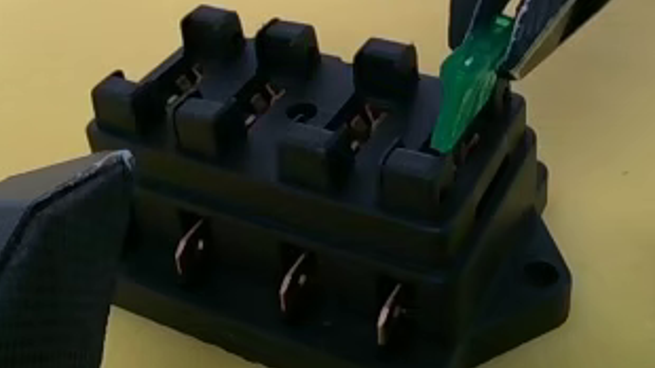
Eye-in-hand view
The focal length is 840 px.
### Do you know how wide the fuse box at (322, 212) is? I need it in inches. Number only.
2.1

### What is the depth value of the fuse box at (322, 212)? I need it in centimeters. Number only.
11.9

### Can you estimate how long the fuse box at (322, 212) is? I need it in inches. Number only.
3.1

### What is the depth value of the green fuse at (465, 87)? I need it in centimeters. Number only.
11.3

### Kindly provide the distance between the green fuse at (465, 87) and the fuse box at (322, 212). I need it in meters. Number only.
0.027

